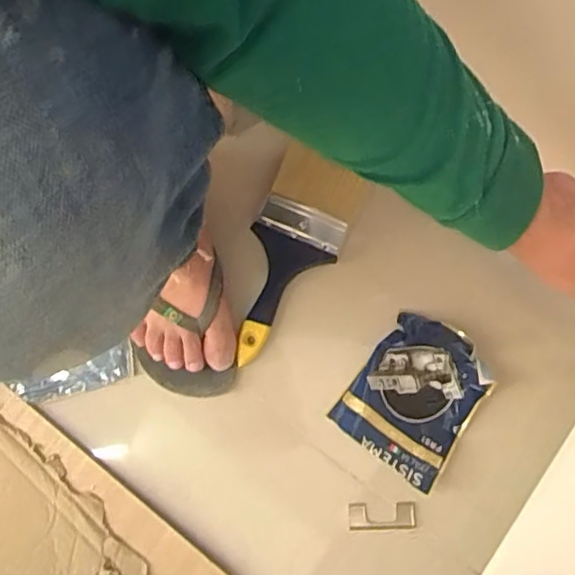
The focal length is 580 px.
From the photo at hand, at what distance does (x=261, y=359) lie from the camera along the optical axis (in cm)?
62.5

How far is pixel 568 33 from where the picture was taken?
36.4 cm

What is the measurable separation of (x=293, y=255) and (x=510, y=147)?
30.2 cm

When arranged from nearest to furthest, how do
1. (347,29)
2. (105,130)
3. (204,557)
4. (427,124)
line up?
1. (105,130)
2. (347,29)
3. (427,124)
4. (204,557)

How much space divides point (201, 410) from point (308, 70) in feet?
1.39

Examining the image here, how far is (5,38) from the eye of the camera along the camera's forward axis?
6.47 inches

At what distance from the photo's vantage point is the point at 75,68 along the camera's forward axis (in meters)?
0.17

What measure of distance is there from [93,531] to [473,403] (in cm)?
38.8

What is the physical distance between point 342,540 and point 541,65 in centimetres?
44.3

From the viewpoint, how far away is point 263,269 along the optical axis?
61.2 centimetres

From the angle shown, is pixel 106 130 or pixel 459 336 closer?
pixel 106 130

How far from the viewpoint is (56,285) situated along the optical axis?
17.5cm

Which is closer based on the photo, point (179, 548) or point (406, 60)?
point (406, 60)

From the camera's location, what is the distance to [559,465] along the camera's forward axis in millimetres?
521

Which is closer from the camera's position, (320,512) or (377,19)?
(377,19)

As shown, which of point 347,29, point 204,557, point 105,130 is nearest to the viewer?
point 105,130

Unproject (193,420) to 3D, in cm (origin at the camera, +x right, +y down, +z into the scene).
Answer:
(-9.7, 13.6, 59.8)

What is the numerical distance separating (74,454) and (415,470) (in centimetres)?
33.3

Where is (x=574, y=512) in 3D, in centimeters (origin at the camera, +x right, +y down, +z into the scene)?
(24.8, 19.4, 50.4)

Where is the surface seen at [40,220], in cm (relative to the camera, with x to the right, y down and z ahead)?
(-6.9, -1.9, 16.4)

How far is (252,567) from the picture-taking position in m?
0.55

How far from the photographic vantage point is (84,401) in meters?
0.59

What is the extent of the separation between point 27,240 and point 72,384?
0.47 metres
